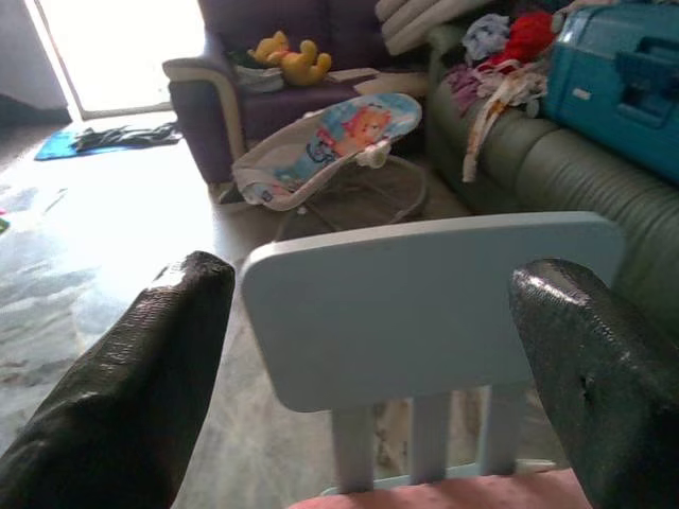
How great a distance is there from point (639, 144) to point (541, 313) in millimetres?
1019

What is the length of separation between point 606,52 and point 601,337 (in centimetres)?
111.0

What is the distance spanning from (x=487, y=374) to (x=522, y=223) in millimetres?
165

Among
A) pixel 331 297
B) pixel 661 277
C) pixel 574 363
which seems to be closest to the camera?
pixel 574 363

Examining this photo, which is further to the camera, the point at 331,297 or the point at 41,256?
the point at 41,256

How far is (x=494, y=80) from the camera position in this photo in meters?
1.307

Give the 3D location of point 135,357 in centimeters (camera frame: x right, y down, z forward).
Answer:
(-3.1, 1.6, 6.5)

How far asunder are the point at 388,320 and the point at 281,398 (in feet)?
0.431

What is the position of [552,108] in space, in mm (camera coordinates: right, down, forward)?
(536, -376, 1123)

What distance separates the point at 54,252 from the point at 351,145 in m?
1.052

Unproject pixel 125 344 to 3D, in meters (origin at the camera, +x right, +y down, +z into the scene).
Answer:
(-0.033, 0.014, 0.066)

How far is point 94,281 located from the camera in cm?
131.5

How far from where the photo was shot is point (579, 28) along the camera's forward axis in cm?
100.7

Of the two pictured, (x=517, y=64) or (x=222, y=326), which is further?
(x=517, y=64)

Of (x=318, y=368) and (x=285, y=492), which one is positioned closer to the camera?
(x=318, y=368)

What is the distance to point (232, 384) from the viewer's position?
40.07 inches

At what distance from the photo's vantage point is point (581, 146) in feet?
3.329

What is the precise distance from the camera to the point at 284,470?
0.867 meters

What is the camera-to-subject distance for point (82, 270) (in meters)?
1.358

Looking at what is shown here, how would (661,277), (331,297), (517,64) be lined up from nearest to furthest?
1. (331,297)
2. (661,277)
3. (517,64)

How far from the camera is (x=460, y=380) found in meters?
0.451

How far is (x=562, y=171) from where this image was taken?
3.339 ft

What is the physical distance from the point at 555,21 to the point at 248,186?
956mm
